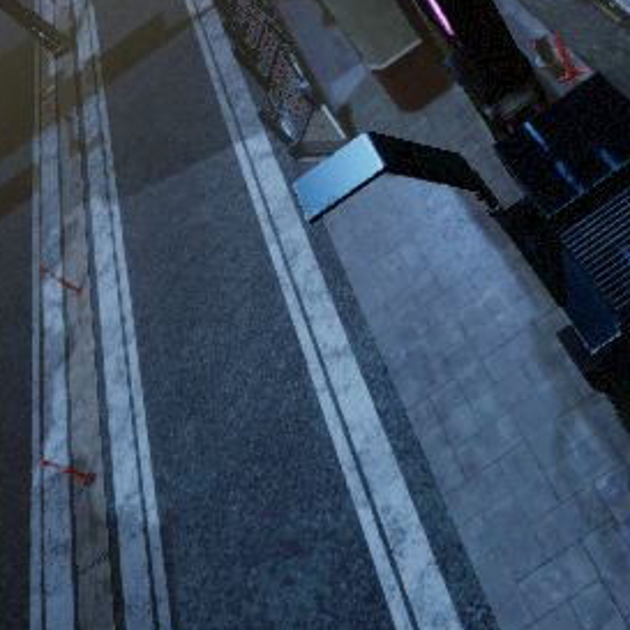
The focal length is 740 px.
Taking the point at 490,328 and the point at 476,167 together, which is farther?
the point at 476,167

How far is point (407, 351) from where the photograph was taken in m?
10.4

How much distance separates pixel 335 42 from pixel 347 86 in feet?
5.05

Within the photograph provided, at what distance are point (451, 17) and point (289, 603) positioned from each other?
7.11m

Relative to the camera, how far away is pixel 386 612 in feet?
29.6

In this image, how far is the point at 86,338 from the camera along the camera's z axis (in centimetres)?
1453

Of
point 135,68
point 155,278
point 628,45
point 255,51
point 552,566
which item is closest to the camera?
point 552,566

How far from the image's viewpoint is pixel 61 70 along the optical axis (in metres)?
21.1

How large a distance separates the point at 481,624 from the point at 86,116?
606 inches

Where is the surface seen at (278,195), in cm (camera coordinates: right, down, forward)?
(-63, -222, 1349)

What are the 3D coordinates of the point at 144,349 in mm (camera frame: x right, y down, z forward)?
(-2779, 455, 13519)

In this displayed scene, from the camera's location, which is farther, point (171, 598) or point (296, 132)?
point (296, 132)

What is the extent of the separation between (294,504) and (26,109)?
50.3 ft

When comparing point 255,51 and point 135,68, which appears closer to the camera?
point 255,51

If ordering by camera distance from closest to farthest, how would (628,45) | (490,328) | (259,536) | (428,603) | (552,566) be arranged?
(552,566) → (428,603) → (490,328) → (259,536) → (628,45)

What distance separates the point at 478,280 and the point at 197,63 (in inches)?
408

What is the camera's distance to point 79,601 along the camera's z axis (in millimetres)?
11719

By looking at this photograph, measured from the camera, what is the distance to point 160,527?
1152cm

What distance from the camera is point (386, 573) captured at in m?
9.22

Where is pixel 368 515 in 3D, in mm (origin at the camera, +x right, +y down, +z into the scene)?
(721, 2372, 9674)

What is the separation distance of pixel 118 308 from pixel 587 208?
10530 mm

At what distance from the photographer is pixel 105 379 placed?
1377 centimetres

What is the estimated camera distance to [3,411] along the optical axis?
14866mm
